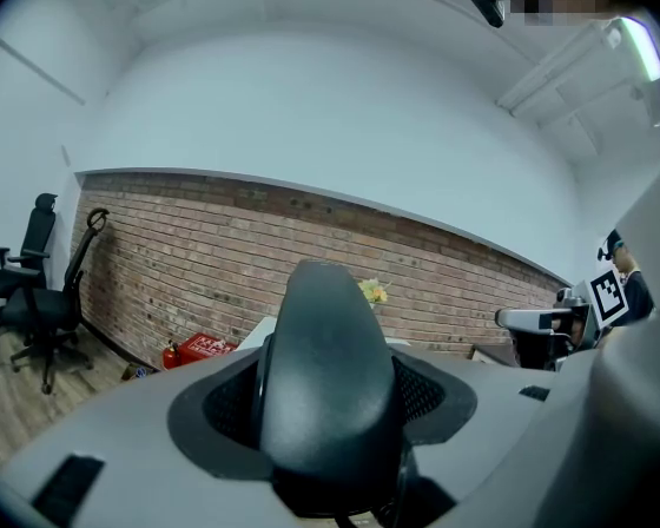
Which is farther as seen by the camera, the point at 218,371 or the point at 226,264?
the point at 226,264

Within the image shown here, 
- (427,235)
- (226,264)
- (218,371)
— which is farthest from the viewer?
(427,235)

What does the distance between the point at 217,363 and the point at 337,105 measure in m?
1.126

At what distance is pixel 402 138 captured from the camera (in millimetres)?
788

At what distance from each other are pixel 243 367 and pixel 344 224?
0.886m

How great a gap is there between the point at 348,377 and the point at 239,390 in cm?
5.0

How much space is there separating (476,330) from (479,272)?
40.0 cm

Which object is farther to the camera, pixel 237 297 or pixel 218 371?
pixel 237 297

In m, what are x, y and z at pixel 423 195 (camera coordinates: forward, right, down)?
(0.805, 0.472, -0.343)

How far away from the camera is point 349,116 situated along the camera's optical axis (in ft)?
2.498

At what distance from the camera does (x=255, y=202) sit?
0.866 meters

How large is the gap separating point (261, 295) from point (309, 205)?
0.531 m

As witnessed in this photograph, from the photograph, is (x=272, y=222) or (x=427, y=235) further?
(x=427, y=235)

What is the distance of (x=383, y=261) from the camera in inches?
36.74

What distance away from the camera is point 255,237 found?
87.0cm

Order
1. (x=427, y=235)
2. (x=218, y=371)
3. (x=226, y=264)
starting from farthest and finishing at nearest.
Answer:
(x=427, y=235), (x=226, y=264), (x=218, y=371)

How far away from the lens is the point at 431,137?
802mm

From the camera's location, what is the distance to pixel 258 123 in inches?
28.49

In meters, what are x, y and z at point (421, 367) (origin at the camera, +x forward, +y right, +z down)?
(0.067, 0.040, 0.045)

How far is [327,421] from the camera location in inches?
2.18

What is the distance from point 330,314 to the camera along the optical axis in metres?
0.101

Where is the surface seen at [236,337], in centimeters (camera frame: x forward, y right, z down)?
(86.4, -50.9, 40.7)

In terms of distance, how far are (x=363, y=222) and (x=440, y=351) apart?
940 millimetres
